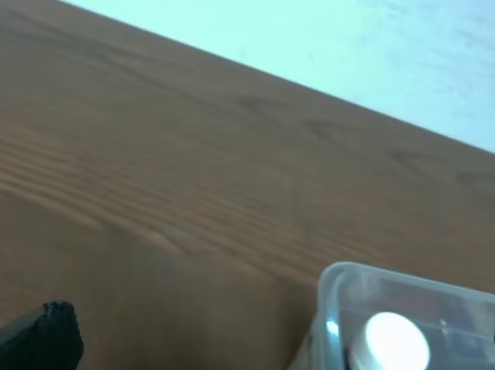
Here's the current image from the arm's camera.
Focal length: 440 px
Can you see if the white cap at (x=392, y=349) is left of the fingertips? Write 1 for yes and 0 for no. 0
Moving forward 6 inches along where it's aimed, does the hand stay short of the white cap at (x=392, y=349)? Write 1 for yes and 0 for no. 0
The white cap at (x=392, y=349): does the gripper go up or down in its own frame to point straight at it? down
